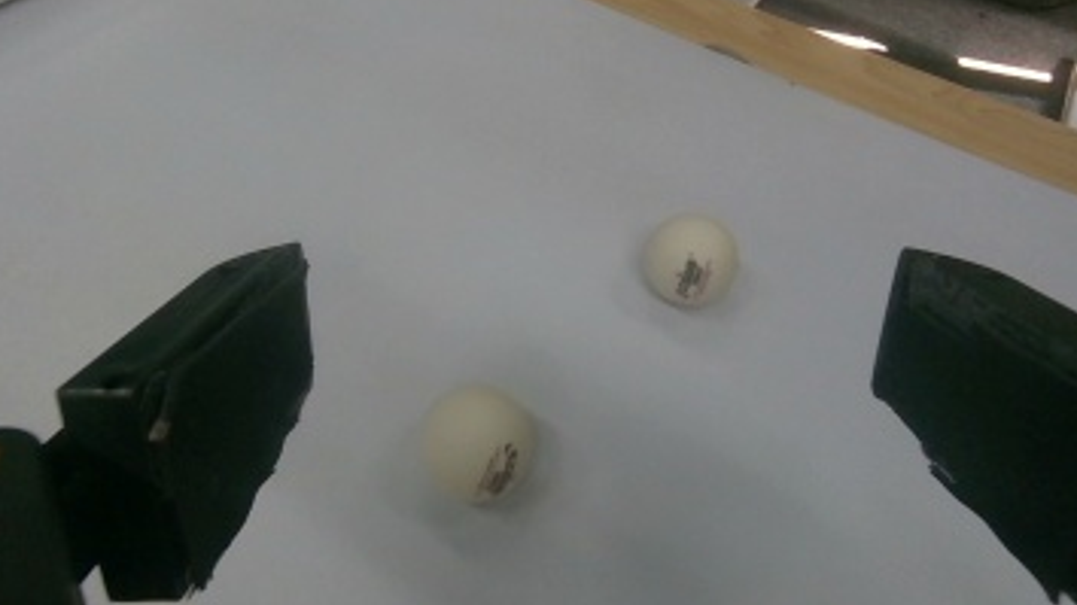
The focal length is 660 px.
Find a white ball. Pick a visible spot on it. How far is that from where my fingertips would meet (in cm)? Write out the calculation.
Where the fingertips would meet: at (577, 293), depth: about 11.2 cm
White ball: at (479, 430), depth: about 21.8 cm
Ahead = object depth - fingertip depth = 21.8 - 11.2 = 10.6 cm
Right of the fingertips: about -2.4 cm
Down from the fingertips: about 5.3 cm
Straight-line distance = sqrt(ahead^2 + right^2 + down^2) = sqrt(10.6^2 + (-2.4)^2 + 5.3^2) = 12.1 cm
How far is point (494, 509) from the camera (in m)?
0.239
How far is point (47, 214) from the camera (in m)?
0.304
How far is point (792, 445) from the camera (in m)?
0.262
